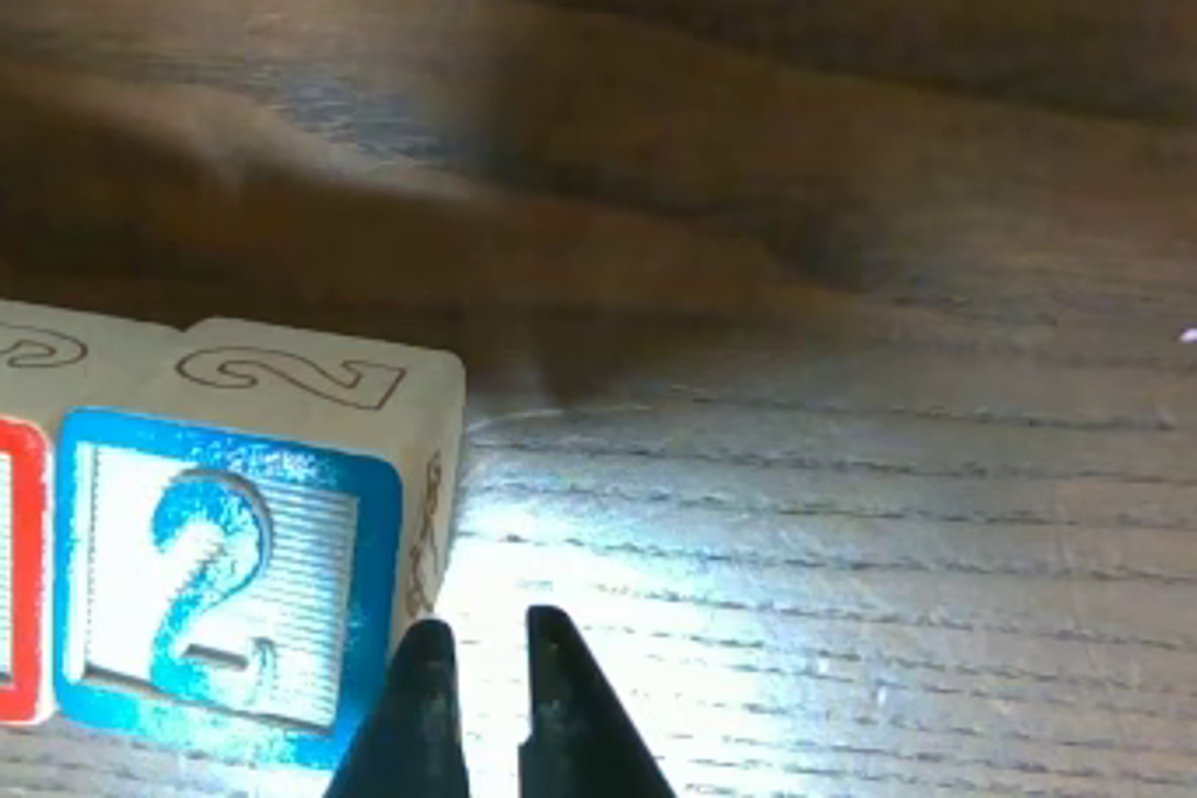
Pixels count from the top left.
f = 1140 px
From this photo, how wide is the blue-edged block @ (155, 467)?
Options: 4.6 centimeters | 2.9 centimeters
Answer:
2.9 centimeters
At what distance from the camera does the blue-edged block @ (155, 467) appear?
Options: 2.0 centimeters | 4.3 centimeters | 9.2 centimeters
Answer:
9.2 centimeters
